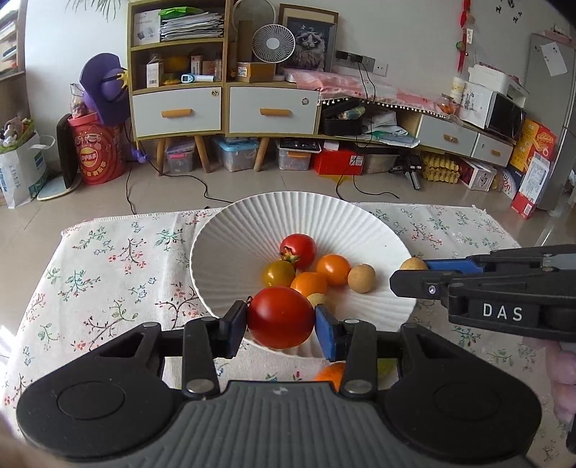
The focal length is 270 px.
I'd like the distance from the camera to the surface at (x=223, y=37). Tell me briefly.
The surface at (x=223, y=37) sits 74 cm from the camera.

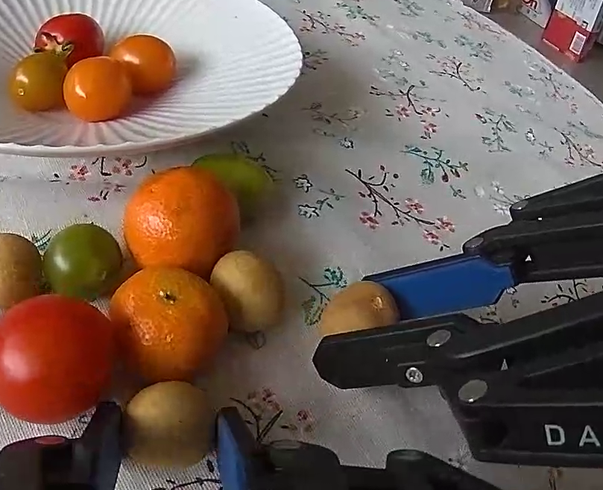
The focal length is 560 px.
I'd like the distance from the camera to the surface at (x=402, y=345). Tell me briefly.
The surface at (x=402, y=345) sits 15 cm from the camera.

